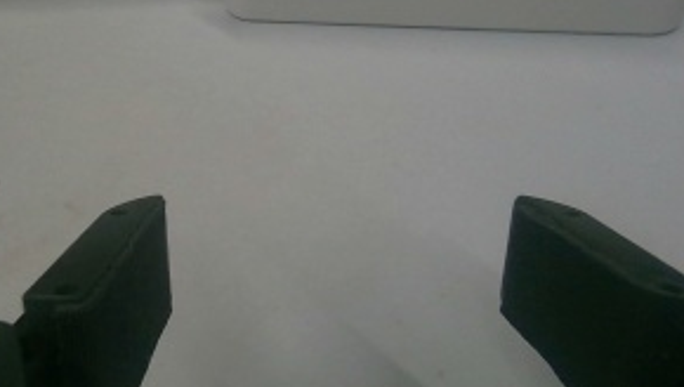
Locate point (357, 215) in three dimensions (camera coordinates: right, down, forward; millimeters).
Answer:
(4, 7, 160)

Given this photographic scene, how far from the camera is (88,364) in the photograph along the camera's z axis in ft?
0.20

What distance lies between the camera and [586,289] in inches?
3.22

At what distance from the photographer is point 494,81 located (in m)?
0.21

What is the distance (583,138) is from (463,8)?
7.8 cm

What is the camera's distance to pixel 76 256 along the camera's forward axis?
0.236 feet

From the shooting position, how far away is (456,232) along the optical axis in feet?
0.52

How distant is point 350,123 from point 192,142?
0.190 feet

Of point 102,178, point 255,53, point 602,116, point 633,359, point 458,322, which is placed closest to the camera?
point 633,359

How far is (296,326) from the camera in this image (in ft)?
0.44

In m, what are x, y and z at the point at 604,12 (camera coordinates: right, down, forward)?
(0.107, -0.075, 0.226)

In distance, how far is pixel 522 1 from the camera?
0.734 feet

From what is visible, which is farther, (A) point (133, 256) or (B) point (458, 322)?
(B) point (458, 322)

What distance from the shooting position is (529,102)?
200 millimetres

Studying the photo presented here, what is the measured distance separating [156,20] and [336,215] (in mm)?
150

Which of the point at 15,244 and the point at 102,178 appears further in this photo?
the point at 102,178

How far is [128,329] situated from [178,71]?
16.0cm

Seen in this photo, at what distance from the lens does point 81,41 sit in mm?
228

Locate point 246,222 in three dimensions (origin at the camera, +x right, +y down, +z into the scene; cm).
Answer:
(-3.0, 0.9, 15.7)

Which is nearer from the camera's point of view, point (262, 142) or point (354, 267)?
point (354, 267)

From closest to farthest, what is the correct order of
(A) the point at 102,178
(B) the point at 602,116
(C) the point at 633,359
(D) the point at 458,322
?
(C) the point at 633,359 → (D) the point at 458,322 → (A) the point at 102,178 → (B) the point at 602,116

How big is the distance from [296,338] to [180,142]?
8.8 centimetres
